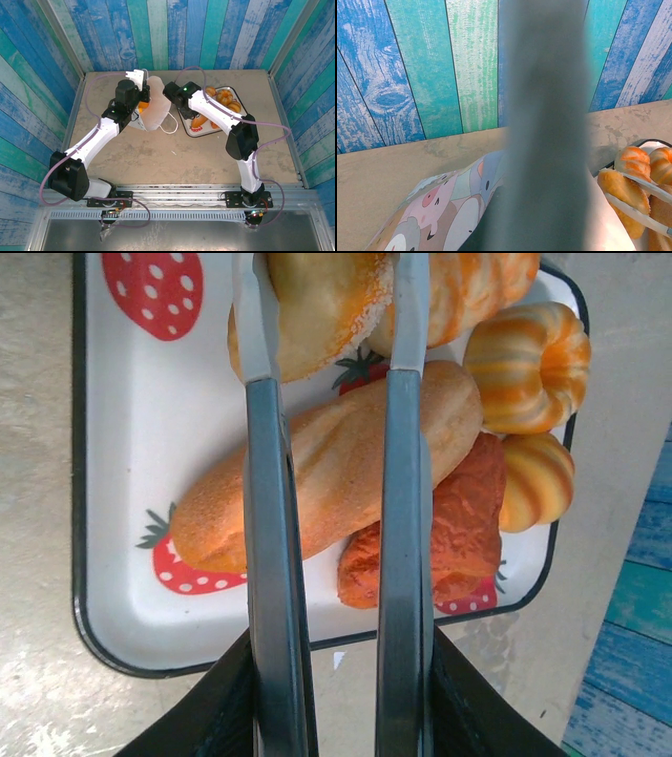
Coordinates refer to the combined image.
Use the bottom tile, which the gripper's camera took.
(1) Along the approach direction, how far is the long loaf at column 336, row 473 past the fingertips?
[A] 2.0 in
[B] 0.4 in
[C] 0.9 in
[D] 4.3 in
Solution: [D]
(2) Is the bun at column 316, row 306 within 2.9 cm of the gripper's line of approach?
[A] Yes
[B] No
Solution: [B]
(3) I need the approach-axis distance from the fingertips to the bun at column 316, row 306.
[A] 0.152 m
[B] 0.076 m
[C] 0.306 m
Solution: [B]
